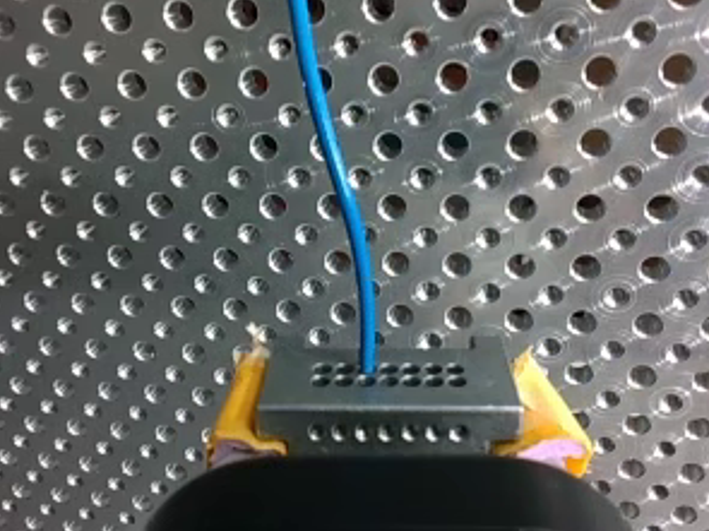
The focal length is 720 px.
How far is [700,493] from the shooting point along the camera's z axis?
10.02 inches

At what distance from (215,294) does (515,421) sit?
0.163m

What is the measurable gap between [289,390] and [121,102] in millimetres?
146

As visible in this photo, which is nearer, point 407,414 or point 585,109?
point 407,414

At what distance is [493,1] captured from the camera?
19.6cm

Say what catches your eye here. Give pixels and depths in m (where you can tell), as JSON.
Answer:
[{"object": "connector", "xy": [390, 385], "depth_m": 0.125}, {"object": "blue cable", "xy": [330, 150]}]

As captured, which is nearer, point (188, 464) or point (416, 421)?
point (416, 421)

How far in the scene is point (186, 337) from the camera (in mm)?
272

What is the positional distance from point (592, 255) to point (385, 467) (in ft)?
0.510

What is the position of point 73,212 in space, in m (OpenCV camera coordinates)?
(-0.098, -0.018, 0.257)

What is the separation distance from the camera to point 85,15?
223 mm

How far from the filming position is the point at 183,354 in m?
0.276

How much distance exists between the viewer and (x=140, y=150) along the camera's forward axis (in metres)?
0.241

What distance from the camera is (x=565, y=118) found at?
20.6cm

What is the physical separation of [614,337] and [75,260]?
0.629 feet

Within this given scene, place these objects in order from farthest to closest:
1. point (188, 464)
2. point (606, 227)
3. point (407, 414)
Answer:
point (188, 464)
point (606, 227)
point (407, 414)

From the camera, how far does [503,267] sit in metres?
0.231

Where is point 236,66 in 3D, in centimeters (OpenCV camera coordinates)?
(-3.5, -6.0, 22.0)
